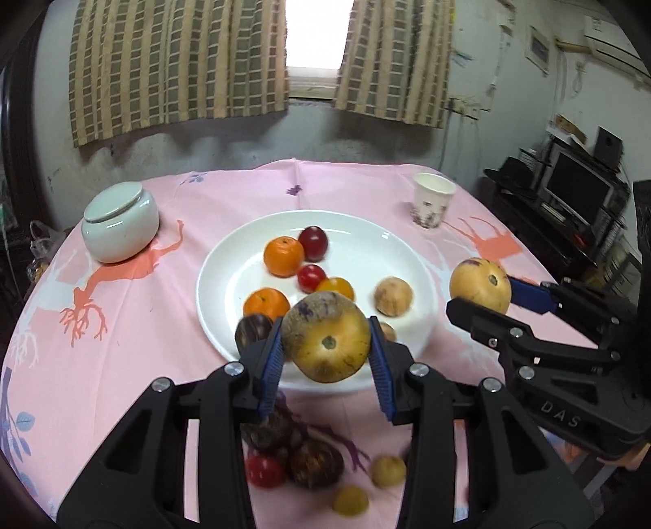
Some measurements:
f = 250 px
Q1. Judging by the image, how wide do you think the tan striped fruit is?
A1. approximately 4.2 cm

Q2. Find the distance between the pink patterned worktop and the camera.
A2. approximately 17.3 cm

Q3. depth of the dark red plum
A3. approximately 29.5 cm

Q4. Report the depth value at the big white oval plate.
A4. approximately 29.7 cm

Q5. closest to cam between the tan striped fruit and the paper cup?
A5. the tan striped fruit

